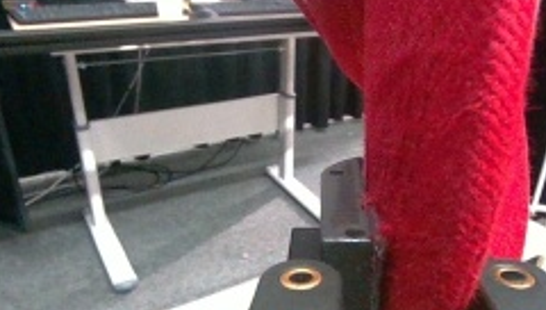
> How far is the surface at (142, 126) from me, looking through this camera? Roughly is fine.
Its depth is about 69 inches.
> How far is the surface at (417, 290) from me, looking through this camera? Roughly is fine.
Its depth is about 3 inches.
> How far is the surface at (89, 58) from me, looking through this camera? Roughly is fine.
Its depth is about 72 inches.
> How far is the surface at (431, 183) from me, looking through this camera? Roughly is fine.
Its depth is about 3 inches.
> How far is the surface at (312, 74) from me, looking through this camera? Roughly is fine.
Its depth is about 103 inches.
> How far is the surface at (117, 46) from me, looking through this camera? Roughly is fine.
Its depth is about 42 inches.
